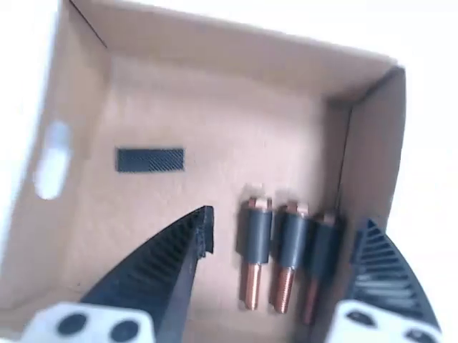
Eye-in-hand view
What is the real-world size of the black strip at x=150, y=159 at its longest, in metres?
Approximately 0.051 m.
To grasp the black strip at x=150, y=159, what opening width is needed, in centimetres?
Maybe 1.8 cm.
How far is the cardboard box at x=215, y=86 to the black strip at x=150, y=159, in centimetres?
I get 7.6 cm.
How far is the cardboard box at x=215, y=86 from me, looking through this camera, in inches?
It's roughly 9.9 in from the lens.
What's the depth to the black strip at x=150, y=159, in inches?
Its depth is about 9.6 in.
